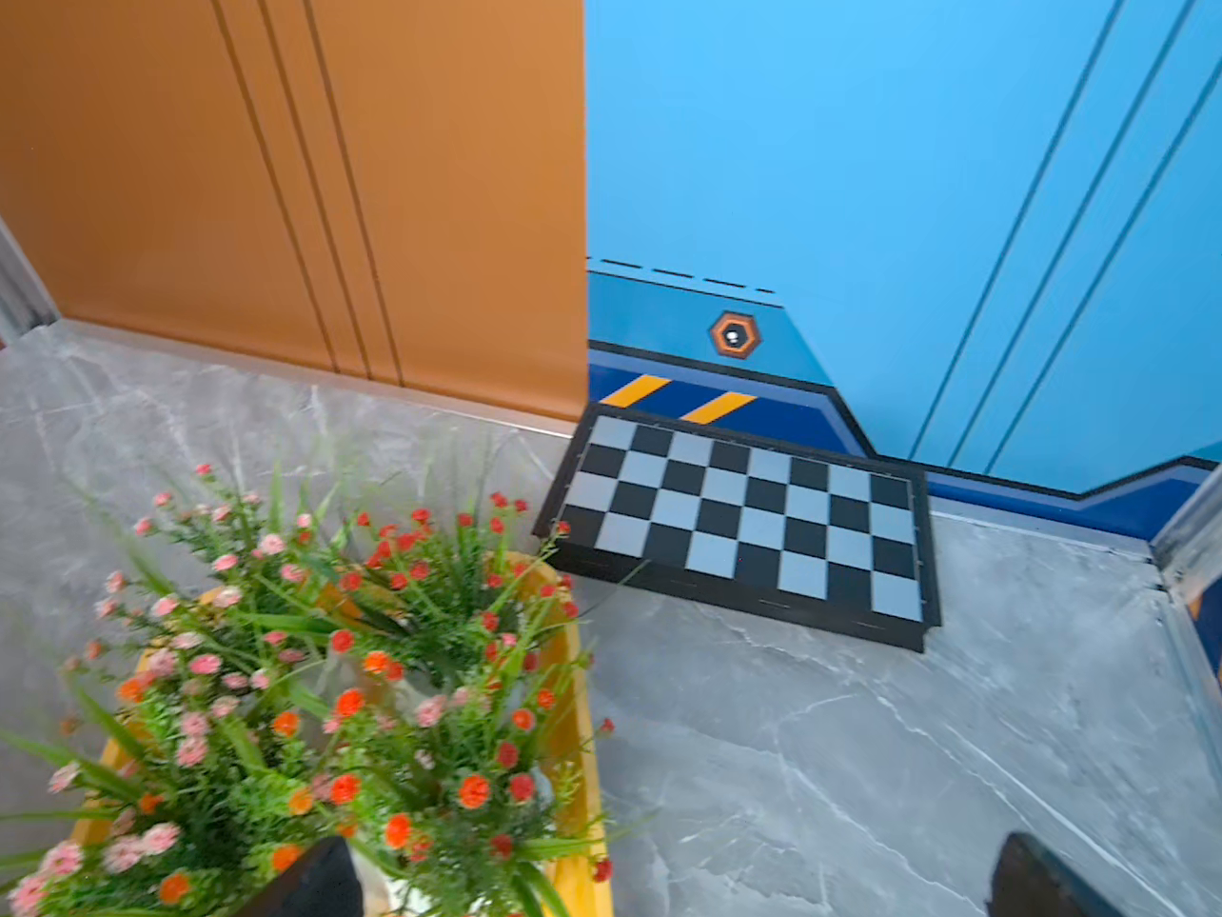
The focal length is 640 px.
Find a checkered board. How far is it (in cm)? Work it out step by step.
Pixel: (727, 520)
Edge pixels: (557, 477), (931, 562)
Size in the image = √((931 - 557)² + (562 - 477)²) = 384 px
Actual size ≈ 31.2 cm
Distance = focal length × actual size / size in the image = 640 × 31.2 / 384 = 52.0 cm
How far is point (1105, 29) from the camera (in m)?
0.38
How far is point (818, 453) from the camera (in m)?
0.58
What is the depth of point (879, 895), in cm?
38.9
